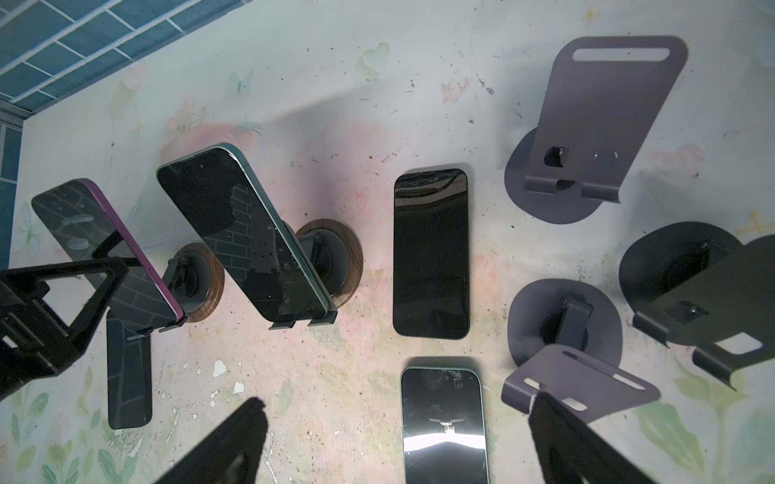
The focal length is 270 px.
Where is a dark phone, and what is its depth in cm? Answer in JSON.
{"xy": [208, 182], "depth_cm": 18.4}
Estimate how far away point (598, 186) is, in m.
0.19
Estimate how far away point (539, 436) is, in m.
0.09
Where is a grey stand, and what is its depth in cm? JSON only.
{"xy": [571, 160], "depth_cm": 18.4}
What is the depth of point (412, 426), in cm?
24.4
